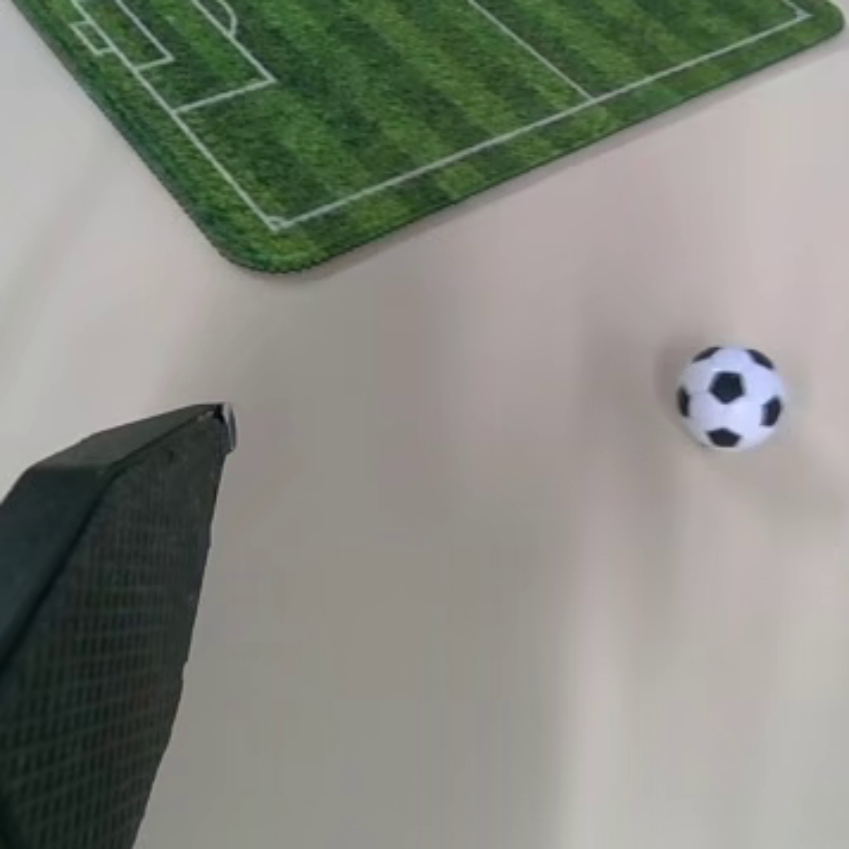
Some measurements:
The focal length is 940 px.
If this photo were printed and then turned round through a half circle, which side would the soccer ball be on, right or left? left
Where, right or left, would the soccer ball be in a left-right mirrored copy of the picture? left
